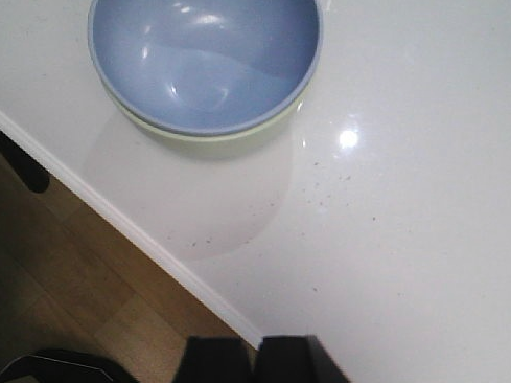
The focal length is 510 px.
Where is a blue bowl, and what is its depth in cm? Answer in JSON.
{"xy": [199, 66], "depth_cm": 36.4}
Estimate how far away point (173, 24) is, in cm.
35.2
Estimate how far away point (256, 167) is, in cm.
35.4
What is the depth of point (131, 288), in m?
1.239
